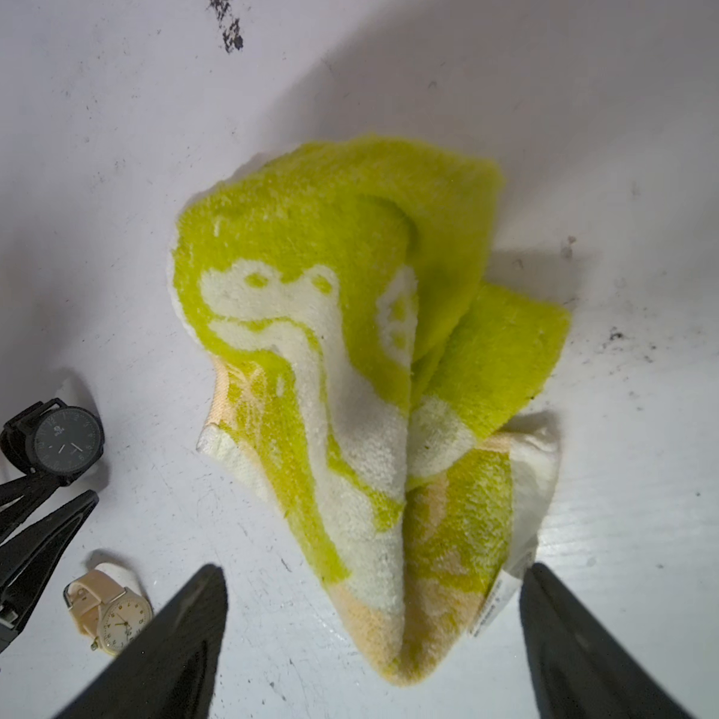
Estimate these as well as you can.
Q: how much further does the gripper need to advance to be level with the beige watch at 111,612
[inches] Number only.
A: 4.1
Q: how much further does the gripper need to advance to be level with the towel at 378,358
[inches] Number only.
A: 1.4
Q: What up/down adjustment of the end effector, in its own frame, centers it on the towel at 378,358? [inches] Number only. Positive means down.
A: -1.5
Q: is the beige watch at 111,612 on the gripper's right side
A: no
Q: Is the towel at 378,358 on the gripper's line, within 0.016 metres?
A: no
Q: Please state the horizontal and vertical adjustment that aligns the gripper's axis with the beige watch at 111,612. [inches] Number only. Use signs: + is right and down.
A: (-6.9, 6.8)
